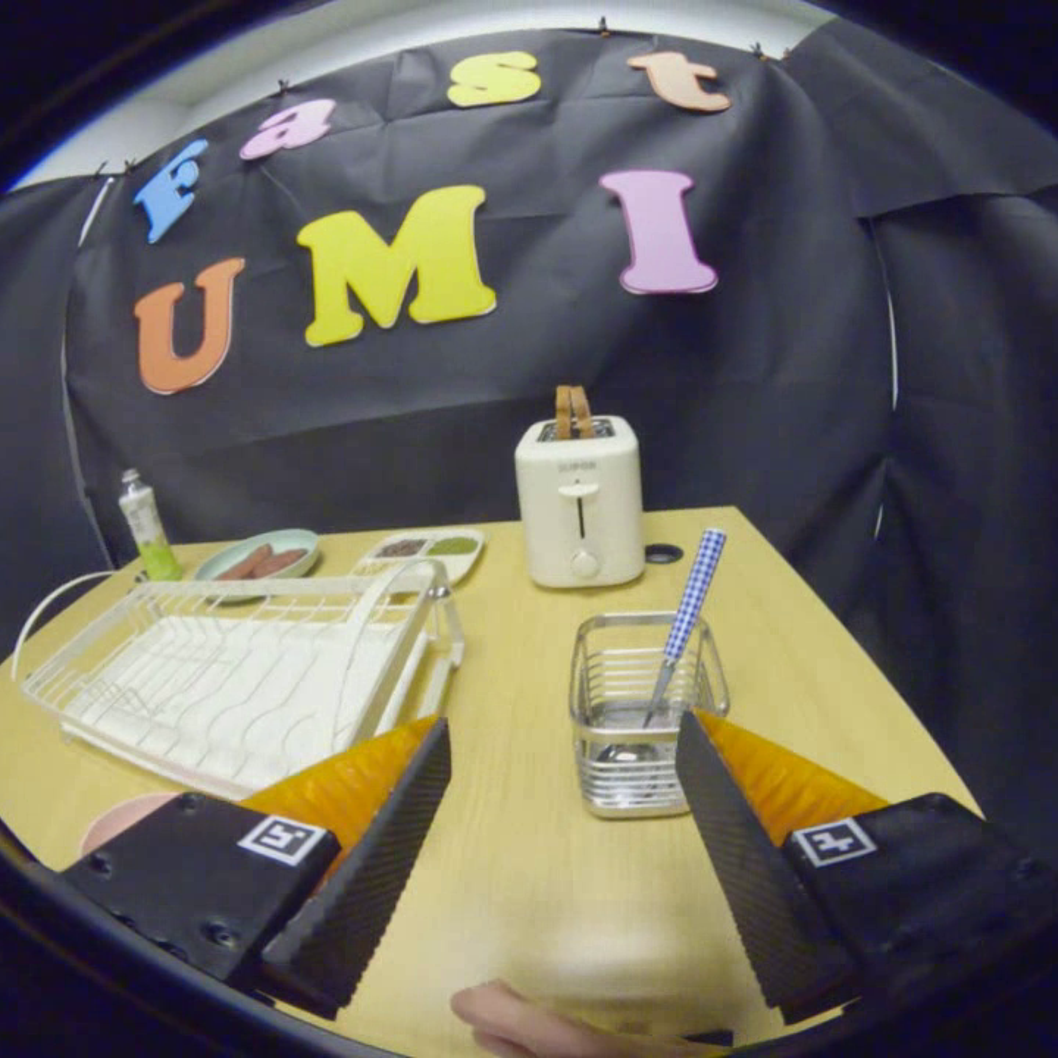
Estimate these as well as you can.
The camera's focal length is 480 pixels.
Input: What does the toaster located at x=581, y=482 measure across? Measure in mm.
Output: Roughly 112 millimetres.
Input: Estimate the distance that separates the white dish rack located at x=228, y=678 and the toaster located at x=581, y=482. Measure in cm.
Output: About 39 centimetres.
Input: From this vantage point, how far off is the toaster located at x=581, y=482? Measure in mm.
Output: The camera is 418 millimetres from the toaster located at x=581, y=482.
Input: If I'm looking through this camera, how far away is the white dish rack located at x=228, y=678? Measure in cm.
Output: About 32 centimetres from the camera.
